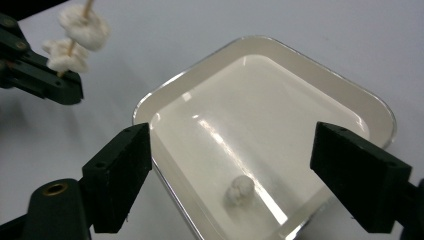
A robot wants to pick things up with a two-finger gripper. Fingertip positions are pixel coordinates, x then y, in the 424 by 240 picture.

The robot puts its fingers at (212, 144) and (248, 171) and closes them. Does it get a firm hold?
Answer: No

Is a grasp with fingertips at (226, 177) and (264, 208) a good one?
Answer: Yes

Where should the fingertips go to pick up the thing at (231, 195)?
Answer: [[223, 177], [263, 213]]

